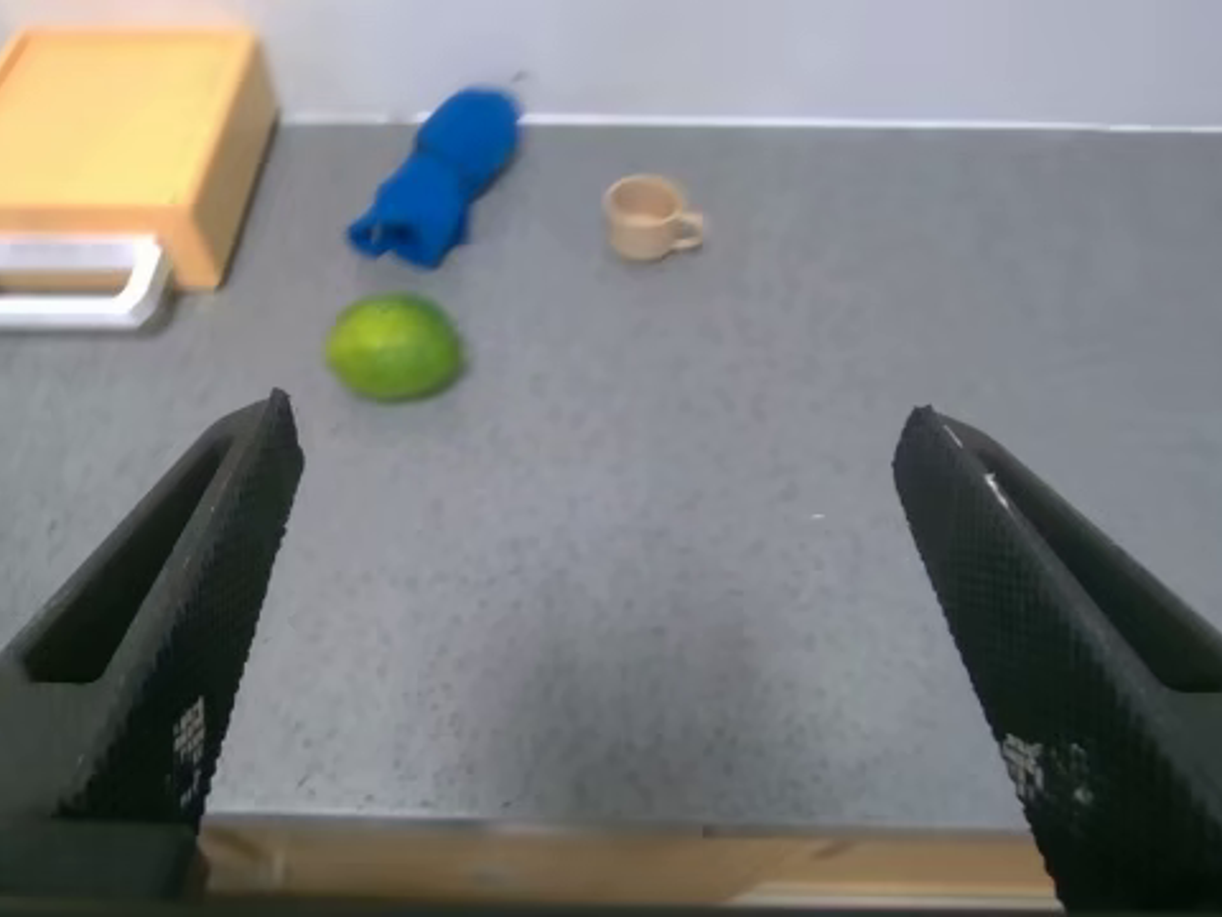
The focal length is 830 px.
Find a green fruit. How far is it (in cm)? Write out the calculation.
Location: (395, 342)
Edges: (327, 346), (459, 346)
Span in pixels = 459 - 327 = 132 px
True span ≈ 8.1 cm
Depth = focal length × true span / span in pixels = 830 × 8.1 / 132 = 50.9 cm
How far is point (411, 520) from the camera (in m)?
0.493
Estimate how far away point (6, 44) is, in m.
0.658
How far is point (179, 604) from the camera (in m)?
0.084
